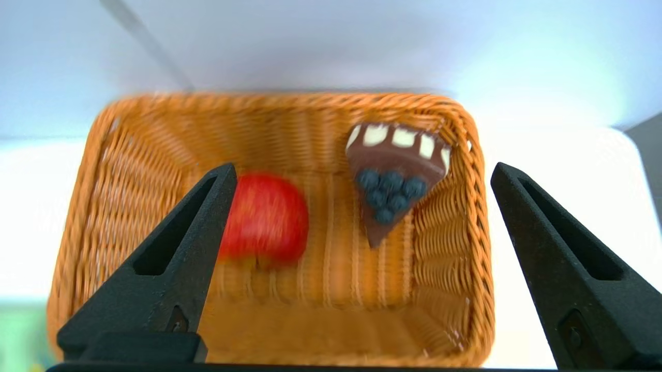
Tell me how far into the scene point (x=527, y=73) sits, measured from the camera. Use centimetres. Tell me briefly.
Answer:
Close to 24.7 centimeters.
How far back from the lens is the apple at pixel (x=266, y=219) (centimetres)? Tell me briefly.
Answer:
Somewhere near 23.1 centimeters.
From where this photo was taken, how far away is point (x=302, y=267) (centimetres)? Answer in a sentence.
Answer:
It's roughly 30.0 centimeters from the lens.
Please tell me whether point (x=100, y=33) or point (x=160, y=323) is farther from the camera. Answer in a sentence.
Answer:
Point (x=100, y=33), it's more distant.
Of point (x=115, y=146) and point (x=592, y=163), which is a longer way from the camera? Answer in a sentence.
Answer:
Point (x=592, y=163) is farther.
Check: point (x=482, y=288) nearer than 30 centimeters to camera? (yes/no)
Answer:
yes
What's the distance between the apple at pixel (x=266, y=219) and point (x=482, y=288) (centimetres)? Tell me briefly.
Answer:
About 14.8 centimeters, straight-line.
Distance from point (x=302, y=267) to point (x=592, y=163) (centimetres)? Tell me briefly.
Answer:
approx 30.2 centimeters
